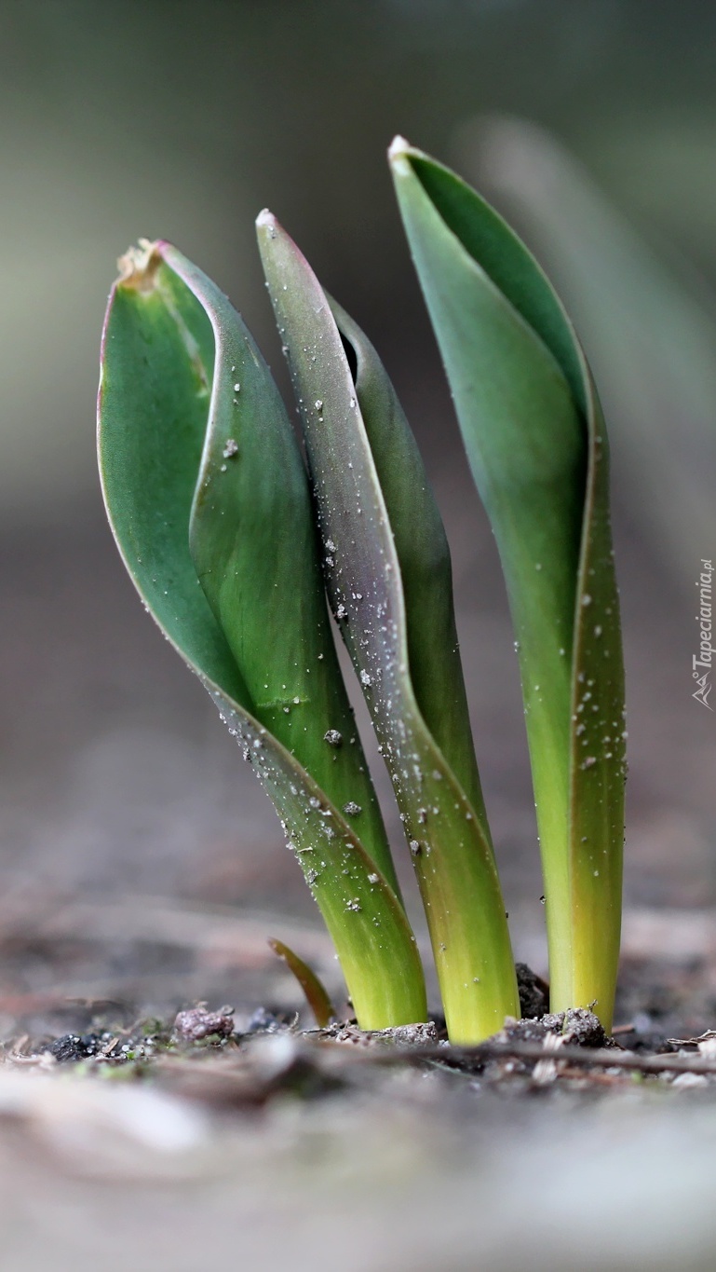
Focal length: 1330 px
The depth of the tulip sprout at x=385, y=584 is 0.127m.
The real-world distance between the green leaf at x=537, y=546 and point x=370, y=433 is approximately 0.020m.
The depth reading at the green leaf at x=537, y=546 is 0.128m.
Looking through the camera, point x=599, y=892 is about 0.135m away.
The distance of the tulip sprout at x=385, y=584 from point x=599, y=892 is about 0.039m.
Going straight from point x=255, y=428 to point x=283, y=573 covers 0.015m.
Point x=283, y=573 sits 0.135m from the camera.
